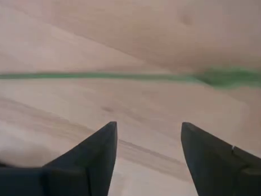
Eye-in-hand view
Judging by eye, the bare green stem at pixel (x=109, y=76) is 19 centimeters from the camera.
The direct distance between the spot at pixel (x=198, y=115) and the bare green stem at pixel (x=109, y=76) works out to 11 centimeters.
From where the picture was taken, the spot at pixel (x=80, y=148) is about 7 centimeters away.
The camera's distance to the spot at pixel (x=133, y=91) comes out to 20 centimeters.
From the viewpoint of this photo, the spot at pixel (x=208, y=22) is 17 centimeters away.
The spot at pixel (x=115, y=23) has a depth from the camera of 18 centimeters.
